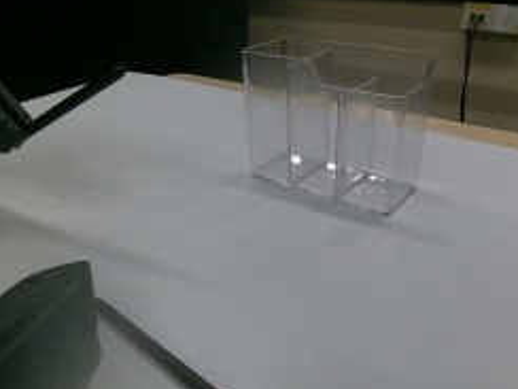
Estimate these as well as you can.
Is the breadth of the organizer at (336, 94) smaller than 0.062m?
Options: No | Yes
No

